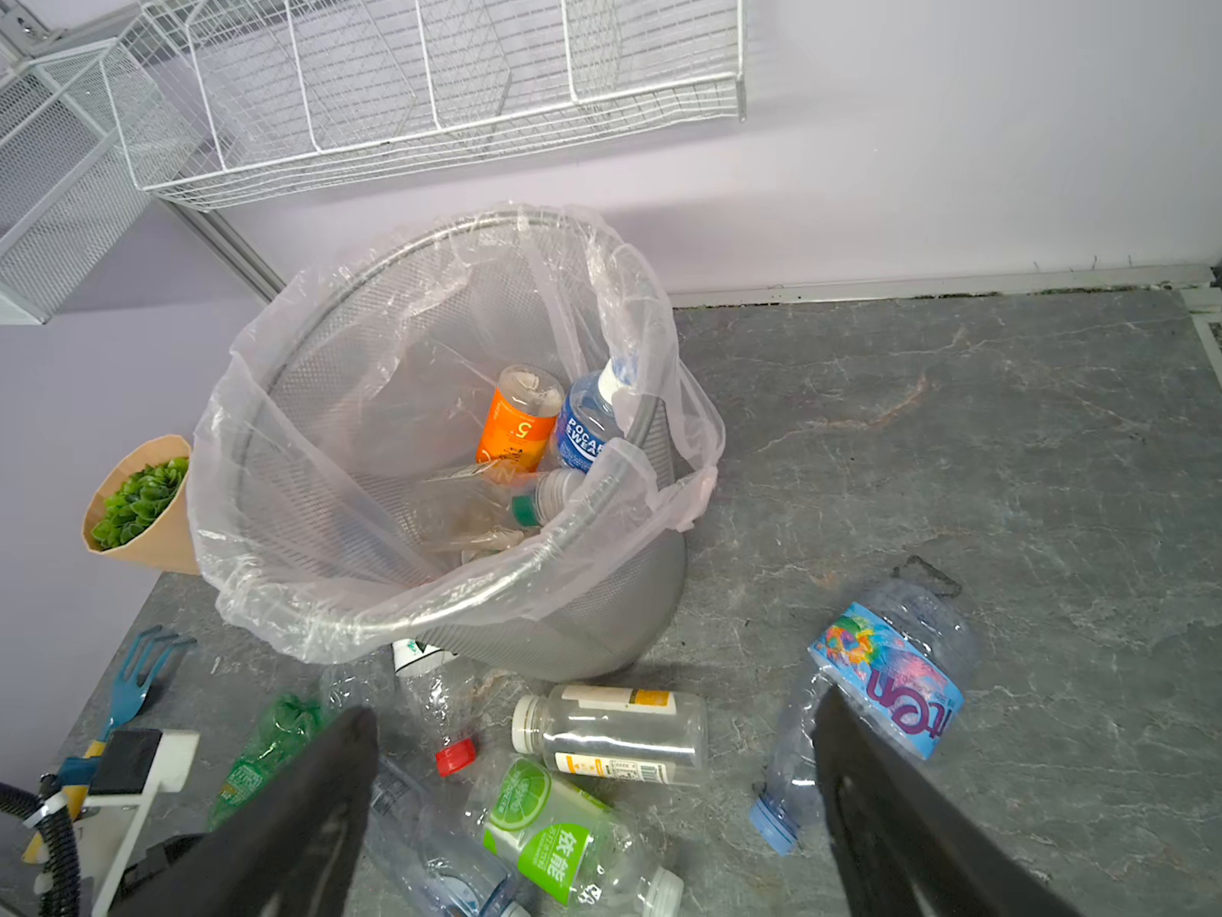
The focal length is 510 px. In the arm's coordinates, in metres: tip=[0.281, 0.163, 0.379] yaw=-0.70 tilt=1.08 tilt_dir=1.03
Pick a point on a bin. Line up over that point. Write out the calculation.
Bin: at (568, 635)
Spot straight below the gripper: (727, 792)
Gap right in the picture ≈ -0.078 m
Gap up in the picture ≈ 0.077 m
Picture right, in the arm's axes = (cos(yaw), sin(yaw)) = (cos(-0.70), sin(-0.70)) = (0.765, -0.644)
Picture up, in the arm's axes = (-sin(yaw), cos(yaw)) = (0.644, 0.765)
Move = gap right × picture right + gap up × picture up = -0.078 × (0.765, -0.644) + 0.077 × (0.644, 0.765) = (-0.010, 0.109) m
New position = tip + move = (0.281, 0.163) + (-0.010, 0.109) = (0.271, 0.272) m
Distance to move = √((-0.010)² + 0.109²) = 0.109 m
Lined up to begin with (within 0.02 m)? 0.109 ≥ 0.02, so no
